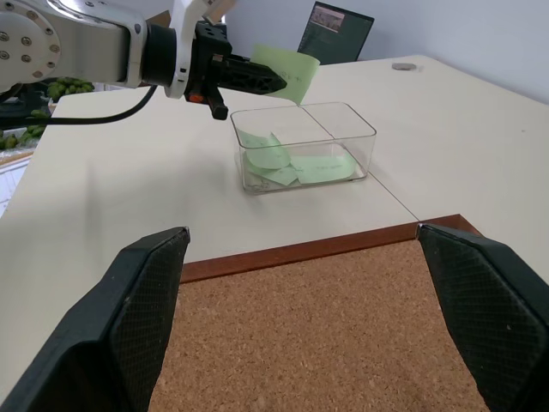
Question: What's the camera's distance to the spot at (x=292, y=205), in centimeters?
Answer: 34.2 cm

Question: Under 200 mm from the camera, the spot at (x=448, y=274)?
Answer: Yep

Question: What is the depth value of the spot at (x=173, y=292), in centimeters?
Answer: 8.8 cm

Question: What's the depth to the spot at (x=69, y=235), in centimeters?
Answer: 30.9 cm

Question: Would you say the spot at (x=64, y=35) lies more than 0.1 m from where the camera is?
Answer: Yep

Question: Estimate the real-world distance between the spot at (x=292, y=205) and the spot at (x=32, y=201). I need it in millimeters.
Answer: 274 mm

